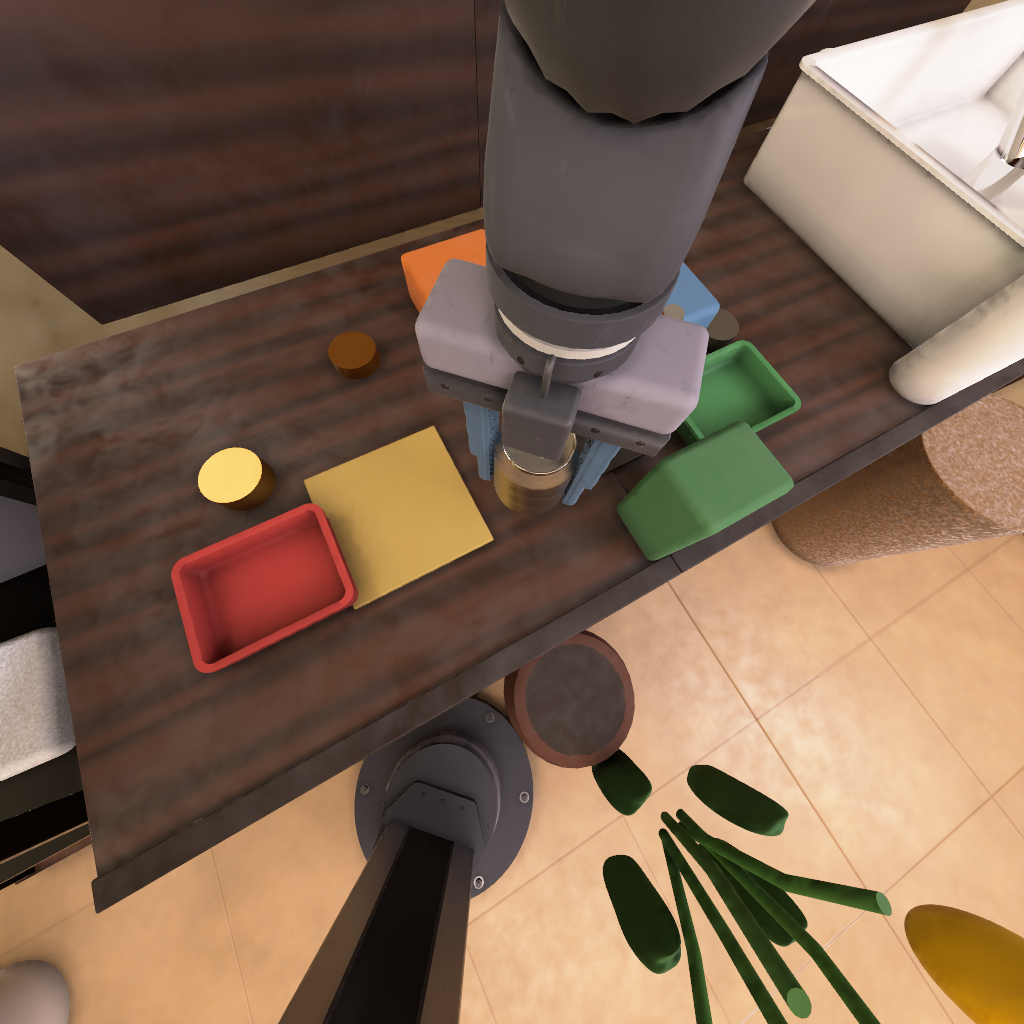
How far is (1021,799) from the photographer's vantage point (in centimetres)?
109.2

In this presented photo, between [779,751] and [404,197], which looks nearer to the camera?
[404,197]

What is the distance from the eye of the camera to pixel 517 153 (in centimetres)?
9.2

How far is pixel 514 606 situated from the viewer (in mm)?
362

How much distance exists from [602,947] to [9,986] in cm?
136.4

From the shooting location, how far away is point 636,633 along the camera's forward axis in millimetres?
1189

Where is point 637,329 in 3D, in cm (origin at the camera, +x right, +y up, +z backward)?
(4.4, 6.4, -12.9)

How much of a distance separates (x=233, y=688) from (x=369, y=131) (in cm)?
77.5

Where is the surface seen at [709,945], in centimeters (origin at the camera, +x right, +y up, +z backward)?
(51.3, -112.7, -95.2)

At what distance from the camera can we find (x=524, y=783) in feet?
3.300

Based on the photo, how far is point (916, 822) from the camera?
3.479 ft

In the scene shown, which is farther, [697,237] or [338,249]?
[338,249]

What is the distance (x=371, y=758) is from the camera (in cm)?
100.7

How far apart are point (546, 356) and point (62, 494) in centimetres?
53.0

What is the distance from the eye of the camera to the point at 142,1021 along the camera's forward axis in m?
0.861

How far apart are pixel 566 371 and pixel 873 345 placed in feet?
1.967

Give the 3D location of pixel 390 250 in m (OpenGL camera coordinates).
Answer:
(-0.167, 0.359, -0.502)

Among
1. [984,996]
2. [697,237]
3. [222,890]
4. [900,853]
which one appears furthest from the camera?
[900,853]

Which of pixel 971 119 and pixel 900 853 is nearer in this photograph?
pixel 971 119

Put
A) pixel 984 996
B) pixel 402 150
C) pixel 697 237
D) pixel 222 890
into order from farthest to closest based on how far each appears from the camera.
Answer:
pixel 222 890 → pixel 402 150 → pixel 697 237 → pixel 984 996

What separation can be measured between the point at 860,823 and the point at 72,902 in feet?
6.928

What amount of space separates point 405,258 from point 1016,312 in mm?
623

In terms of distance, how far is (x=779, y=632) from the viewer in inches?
47.69
